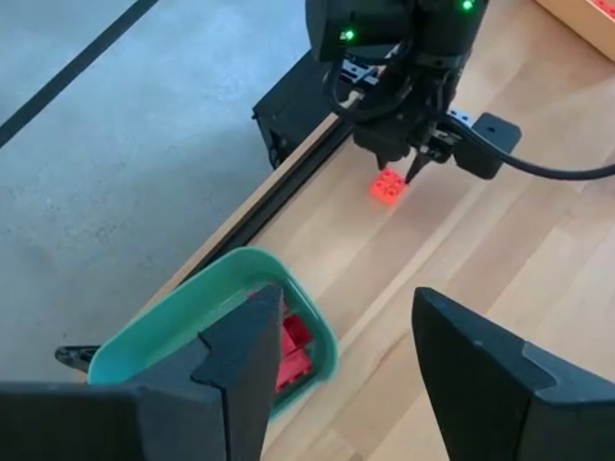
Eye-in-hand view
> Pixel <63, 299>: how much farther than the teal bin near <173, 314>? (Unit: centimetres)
Around 92.2 centimeters.
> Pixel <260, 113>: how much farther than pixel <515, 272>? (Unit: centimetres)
Around 48.6 centimeters.
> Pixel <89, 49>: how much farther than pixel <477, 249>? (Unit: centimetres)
Around 118.6 centimeters.
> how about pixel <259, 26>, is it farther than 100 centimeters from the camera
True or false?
True.
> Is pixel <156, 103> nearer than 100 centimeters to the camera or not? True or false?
False.
